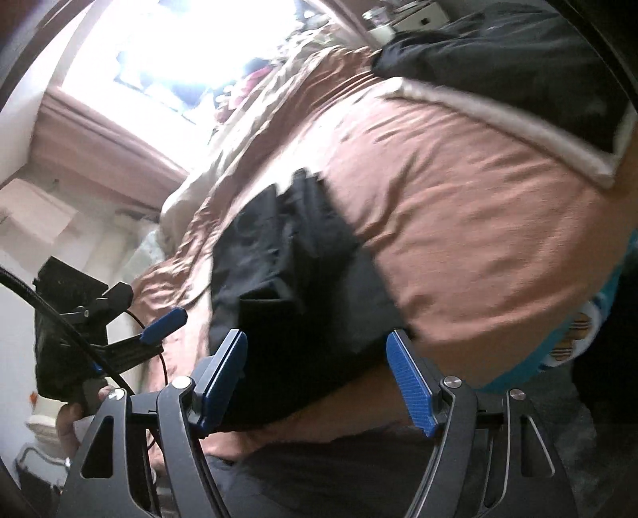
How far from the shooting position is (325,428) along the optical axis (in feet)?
0.763

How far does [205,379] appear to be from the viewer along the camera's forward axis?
75mm

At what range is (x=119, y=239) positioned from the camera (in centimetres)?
152.4

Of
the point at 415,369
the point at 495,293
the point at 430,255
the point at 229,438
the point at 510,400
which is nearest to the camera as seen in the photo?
the point at 510,400

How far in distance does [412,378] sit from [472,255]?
14.9 cm

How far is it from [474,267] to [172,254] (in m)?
1.588

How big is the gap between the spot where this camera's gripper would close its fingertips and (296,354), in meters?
0.124

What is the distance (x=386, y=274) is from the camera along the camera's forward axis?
26.0cm

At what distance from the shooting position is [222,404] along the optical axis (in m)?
0.075

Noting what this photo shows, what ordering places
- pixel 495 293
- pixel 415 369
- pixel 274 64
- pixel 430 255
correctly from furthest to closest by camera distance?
1. pixel 274 64
2. pixel 430 255
3. pixel 495 293
4. pixel 415 369

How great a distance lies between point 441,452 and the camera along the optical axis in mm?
52

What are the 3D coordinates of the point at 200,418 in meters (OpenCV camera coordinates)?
(-0.035, 0.046, 0.061)

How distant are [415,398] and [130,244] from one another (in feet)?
7.041

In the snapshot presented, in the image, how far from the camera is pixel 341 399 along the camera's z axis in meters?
0.230

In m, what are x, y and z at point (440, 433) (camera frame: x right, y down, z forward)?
(0.044, 0.058, 0.066)

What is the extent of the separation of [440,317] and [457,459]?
0.160 metres

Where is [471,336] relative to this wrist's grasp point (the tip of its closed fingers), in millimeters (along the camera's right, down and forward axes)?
(123, 18, 38)

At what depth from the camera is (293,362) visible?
0.240 metres

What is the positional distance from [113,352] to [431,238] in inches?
13.50

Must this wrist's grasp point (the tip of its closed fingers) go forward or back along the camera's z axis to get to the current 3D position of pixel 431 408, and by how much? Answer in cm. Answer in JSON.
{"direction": "back", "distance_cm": 5.5}

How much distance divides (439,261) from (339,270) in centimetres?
10.8

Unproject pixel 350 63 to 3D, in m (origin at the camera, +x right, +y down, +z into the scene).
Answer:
(0.116, -0.686, 0.634)

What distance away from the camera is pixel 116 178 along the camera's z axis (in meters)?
1.394

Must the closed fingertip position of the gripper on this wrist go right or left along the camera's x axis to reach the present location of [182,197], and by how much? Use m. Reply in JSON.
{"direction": "left", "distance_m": 0.736}

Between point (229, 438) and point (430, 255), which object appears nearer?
point (430, 255)

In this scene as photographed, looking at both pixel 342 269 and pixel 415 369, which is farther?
pixel 342 269

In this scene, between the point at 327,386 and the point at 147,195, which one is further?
the point at 147,195
